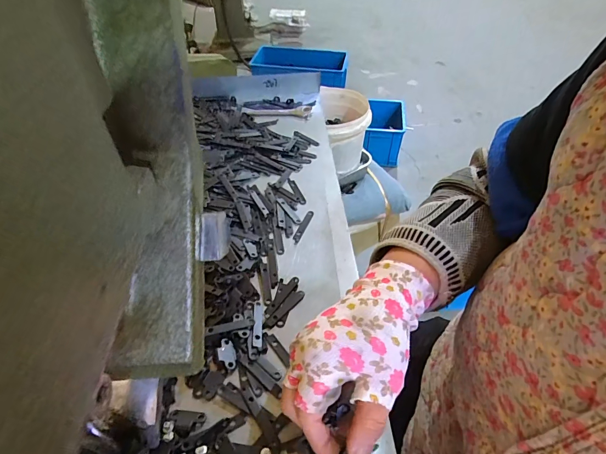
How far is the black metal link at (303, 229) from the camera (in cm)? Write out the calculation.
Endpoints: (311, 210), (293, 243)
Actual size: about 4.4 cm
Size in pixels = sqrt((311 - 293)^2 + (243 - 210)^2) = 38 px
Focal length: about 360 px
Depth = focal length * actual size / size in pixels = 360 * 4.4 / 38 = 41.7 cm
